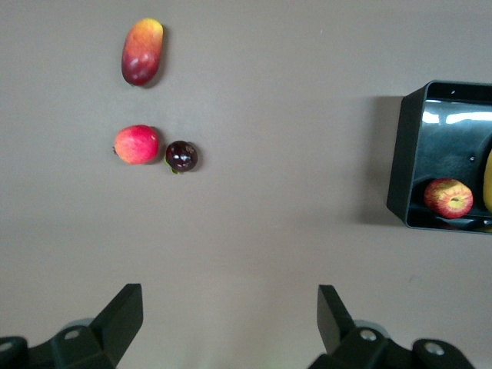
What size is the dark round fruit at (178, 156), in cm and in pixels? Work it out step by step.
True size ≈ 5.8 cm
Edges: (165, 156), (197, 156)
Apparent size = 197 − 165 = 32 px
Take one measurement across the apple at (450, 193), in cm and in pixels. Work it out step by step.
True size ≈ 6.9 cm
Edges: (439, 215), (457, 180)
Apparent size = √((457 − 439)² + (215 − 180)²) = 39 px
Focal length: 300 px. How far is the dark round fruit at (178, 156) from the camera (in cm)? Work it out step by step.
Distance = focal length × true size ÷ apparent size = 300 × 5.8 ÷ 32 = 54.4 cm
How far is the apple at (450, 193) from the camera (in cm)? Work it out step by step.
Distance = focal length × true size ÷ apparent size = 300 × 6.9 ÷ 39 = 53.1 cm
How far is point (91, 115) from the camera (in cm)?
59.8
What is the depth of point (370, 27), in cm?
54.7
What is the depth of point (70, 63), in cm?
58.4
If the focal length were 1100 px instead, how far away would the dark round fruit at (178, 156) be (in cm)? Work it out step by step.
Distance = focal length × true size ÷ apparent size = 1100 × 5.8 ÷ 32 = 199.4 cm
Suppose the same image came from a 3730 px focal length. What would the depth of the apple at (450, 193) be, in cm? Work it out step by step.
Distance = focal length × true size ÷ apparent size = 3730 × 6.9 ÷ 39 = 659.9 cm
